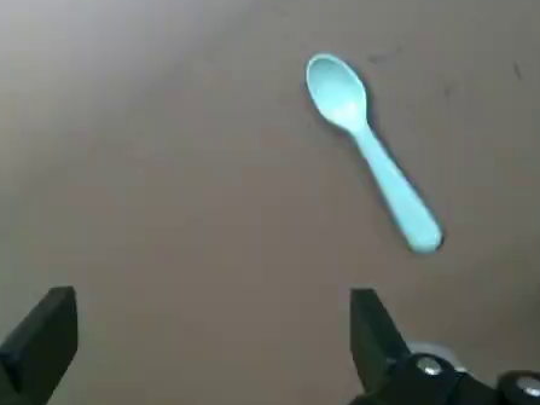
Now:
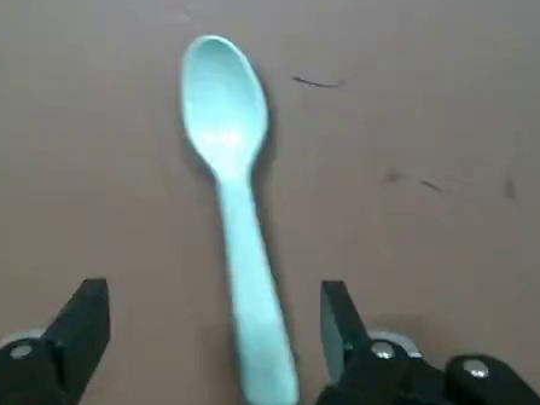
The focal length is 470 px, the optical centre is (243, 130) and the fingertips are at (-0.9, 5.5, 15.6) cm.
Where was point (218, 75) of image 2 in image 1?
[327, 76]
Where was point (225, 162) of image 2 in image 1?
[351, 121]
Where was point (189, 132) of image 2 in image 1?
[323, 113]
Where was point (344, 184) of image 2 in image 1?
[422, 105]
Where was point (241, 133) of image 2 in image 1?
[353, 102]
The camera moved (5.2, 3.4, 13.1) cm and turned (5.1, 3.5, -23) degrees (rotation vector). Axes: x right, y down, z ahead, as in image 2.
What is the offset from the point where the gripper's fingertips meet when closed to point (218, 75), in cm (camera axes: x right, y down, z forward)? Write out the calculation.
Same point in image 1: (327, 76)
Lens distortion: small
Without the rotation = (327, 76) rotated by (-5.1, -3.5, 23) degrees = (304, 148)
Shift in x = 304 - 218 = 86 px
Pixels from centre = 304 - 243 = 61 px
Depth = (focal length · move right - pixels from centre · move ahead) / shift = (470 · 5.2 - 61 · 13.1) / 86 = (2444 - 799.1) / 86 = 1644.9 / 86 = 19.1 cm
Right of the camera = (x - centre x) · depth / focal length = (218 - 243) · 19.1 / 470 = -1.0 cm
Down from the camera = (y - centre y) · depth / focal length = (75 - 130) · 19.1 / 470 = -2.2 cm
Offset = (right, down, depth) - fingertips = (-1.0, -2.2, 19.1) - (-0.9, 5.5, 15.6) = (-0.1, -7.7, 3.5) cm
Between the fingers? no
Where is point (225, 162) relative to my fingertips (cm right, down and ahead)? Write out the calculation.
Same point in image 1: (351, 121)
Lens distortion: small
Without the rotation = (351, 121) rotated by (-5.1, -3.5, 23) degrees = (309, 199)
Shift in x = 309 - 225 = 84 px
Pixels from centre = 309 - 243 = 66 px
Depth = (focal length · move right - pixels from centre · move ahead) / shift = (470 · 5.2 - 66 · 13.1) / 84 = (2444 - 864.6) / 84 = 1579.4 / 84 = 18.8 cm
Right of the camera = (x - centre x) · depth / focal length = (225 - 243) · 18.8 / 470 = -0.7 cm
Down from the camera = (y - centre y) · depth / focal length = (162 - 130) · 18.8 / 470 = 1.3 cm
Offset = (right, down, depth) - fingertips = (-0.7, 1.3, 18.8) - (-0.9, 5.5, 15.6) = (0.2, -4.2, 3.2) cm
Between the fingers? no
